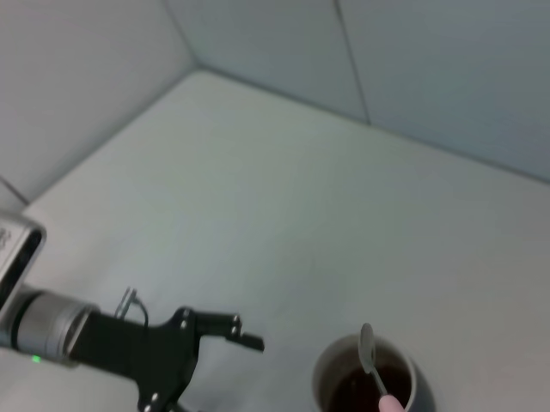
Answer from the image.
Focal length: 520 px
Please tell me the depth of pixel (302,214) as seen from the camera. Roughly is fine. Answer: 626mm
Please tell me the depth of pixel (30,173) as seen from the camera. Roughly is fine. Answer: 817mm
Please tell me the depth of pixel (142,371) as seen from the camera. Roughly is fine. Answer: 410mm
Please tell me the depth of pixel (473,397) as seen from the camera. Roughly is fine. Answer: 431mm
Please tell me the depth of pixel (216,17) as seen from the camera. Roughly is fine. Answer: 756mm
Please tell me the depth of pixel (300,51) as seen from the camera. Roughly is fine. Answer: 675mm
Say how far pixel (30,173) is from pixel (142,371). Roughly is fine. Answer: 526mm
